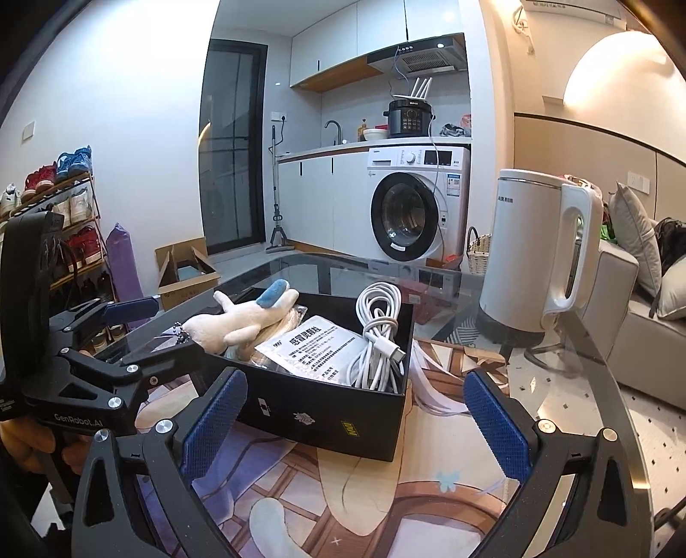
Prompt: Could you figure out which of the washer @ [411, 206] and the box @ [326, 412] is farther away?
Response: washer

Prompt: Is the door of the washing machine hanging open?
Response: No, the washing machine door is shut.

Prompt: How far would I have to move to get from the basket @ [480, 253] to the mat @ [428, 494] in a straight line, in centimeters? Just the number.
Response: 94.8

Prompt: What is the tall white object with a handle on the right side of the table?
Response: It is a white electric kettle.

Prompt: i need the depth for the sachet @ [313, 348]
In centimeters, please. Just the number.
Response: 19.0

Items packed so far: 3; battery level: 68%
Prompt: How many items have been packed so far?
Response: 3 items

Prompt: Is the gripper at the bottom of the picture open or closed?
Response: It is open.

